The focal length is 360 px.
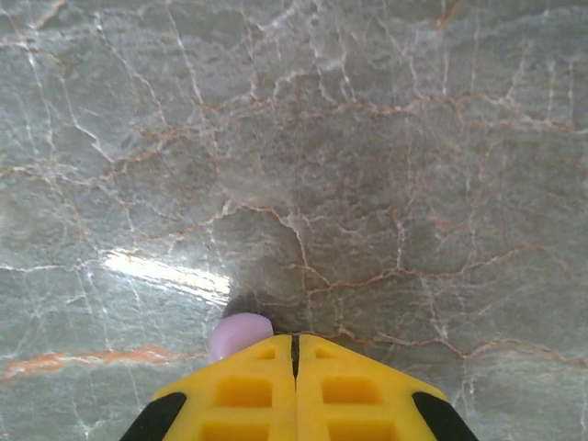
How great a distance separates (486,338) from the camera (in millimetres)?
92

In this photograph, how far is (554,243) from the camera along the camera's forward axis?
0.277ft

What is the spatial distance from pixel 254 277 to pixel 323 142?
0.126 feet

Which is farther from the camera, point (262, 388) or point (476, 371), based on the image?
point (476, 371)

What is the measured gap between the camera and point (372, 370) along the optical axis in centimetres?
7.1

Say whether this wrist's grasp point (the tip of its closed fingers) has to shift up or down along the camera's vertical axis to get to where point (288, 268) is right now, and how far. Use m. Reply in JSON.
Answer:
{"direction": "up", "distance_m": 0.022}

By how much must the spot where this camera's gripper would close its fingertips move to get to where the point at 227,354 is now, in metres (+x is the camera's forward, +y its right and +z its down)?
(-0.005, -0.018, -0.001)

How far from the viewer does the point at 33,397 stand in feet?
0.360

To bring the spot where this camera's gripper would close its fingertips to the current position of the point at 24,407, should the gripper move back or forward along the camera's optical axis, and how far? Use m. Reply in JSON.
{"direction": "forward", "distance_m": 0.018}

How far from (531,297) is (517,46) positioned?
0.192 ft

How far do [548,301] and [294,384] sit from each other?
67 mm

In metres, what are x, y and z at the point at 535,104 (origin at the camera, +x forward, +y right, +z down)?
(0.077, 0.051, -0.024)

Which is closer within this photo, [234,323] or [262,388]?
[262,388]

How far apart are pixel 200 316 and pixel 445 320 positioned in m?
0.064

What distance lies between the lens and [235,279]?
9.4cm

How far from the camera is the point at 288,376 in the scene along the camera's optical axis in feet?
0.226

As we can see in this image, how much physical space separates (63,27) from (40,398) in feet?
0.349

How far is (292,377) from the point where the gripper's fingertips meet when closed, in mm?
25

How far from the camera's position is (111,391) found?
107 mm

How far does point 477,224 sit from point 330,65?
0.164 ft

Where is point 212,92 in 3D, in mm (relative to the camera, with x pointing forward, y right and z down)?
(82, -19, -29)

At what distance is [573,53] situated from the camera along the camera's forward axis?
0.074 metres

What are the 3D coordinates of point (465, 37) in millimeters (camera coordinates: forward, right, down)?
(75, 35, -38)

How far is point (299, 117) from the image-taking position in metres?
0.082
